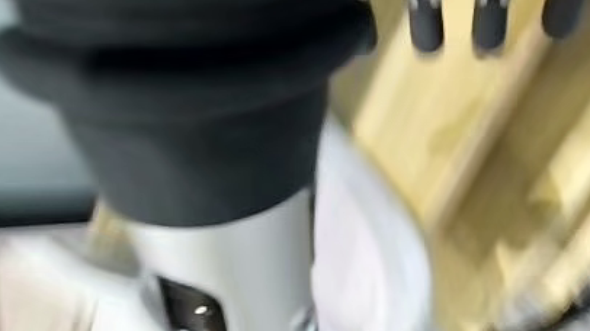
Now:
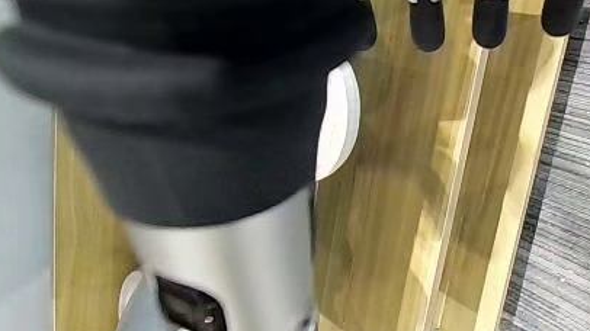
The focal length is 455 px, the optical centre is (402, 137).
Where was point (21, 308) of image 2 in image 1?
hidden
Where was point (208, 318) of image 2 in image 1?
on the gripper
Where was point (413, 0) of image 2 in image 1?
on the gripper
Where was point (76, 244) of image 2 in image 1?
out of view
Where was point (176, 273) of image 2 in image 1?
on the gripper
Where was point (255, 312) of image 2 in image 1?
on the gripper
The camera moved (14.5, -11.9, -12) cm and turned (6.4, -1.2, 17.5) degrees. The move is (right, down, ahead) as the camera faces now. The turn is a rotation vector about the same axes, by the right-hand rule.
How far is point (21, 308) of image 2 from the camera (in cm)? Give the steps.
Match in image 1: hidden, so can't triangulate
Depth ≈ 38.5 cm
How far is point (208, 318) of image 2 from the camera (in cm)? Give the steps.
Match in image 1: it moves with the camera, so can't triangulate
Depth ≈ 5.9 cm
